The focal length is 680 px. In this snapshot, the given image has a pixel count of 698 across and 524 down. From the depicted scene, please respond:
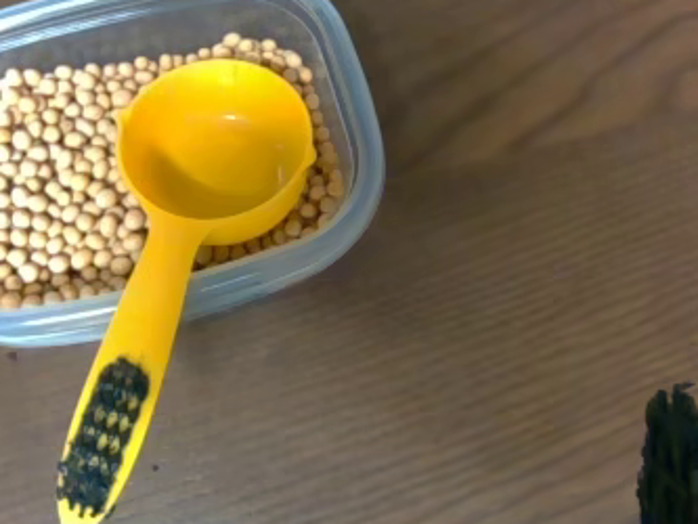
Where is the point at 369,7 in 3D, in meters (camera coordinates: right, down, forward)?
(0.009, -0.120, 0.321)

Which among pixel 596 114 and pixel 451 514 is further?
pixel 596 114

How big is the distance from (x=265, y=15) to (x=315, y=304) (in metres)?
0.116

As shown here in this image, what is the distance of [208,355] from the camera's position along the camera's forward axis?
27.4 cm

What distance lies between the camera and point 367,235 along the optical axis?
29.3cm

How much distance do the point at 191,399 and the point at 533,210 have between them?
0.165m

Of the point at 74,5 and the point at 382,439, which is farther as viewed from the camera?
the point at 382,439

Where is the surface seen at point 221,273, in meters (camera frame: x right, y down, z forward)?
(-0.040, 0.003, 0.209)

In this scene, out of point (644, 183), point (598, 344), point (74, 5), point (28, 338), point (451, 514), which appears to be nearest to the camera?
point (28, 338)

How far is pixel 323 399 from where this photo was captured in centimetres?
27.4

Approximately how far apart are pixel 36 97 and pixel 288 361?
0.460ft

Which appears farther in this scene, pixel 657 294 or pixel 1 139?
pixel 657 294

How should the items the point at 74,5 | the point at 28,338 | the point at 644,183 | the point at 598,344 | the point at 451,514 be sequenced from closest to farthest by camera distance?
1. the point at 28,338
2. the point at 74,5
3. the point at 451,514
4. the point at 598,344
5. the point at 644,183

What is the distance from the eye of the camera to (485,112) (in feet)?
1.026

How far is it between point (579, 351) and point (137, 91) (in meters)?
0.204

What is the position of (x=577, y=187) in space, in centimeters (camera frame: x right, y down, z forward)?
(9.8, -3.3, 30.7)

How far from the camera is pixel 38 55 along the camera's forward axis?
236 mm

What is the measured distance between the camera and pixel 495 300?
0.955 feet

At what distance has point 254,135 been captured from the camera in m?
0.242

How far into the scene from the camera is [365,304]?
286 mm

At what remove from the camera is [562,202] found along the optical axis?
0.305 metres

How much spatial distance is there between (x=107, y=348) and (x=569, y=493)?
0.610 feet

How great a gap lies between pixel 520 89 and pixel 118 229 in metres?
0.193
